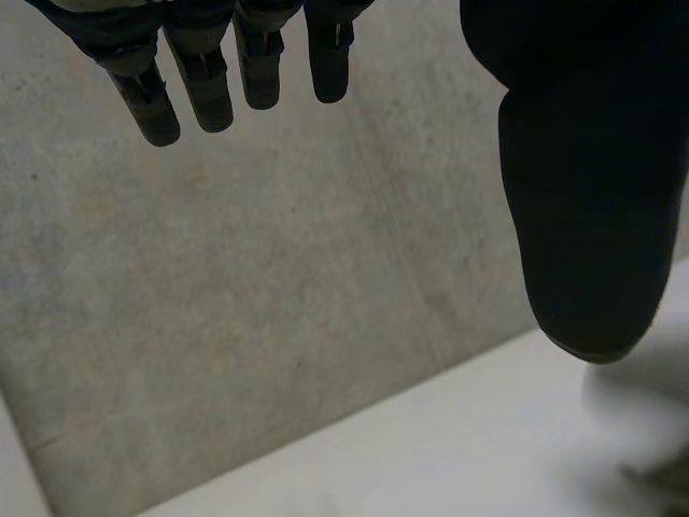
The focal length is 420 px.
* **foreground pick, pixel (627,405) vs pixel (181,310):** pixel (627,405)
* **range to the grey concrete wall @ (270,303) (inches):** 24.3
* **camera-to-pixel (467,309) distance (inches):** 27.0
* **farther from viewpoint pixel (644,399) vs pixel (85,413):** pixel (85,413)
* **pixel (301,82) depth value (inches):** 25.0
* **range to pixel (124,456) (inches):** 22.3
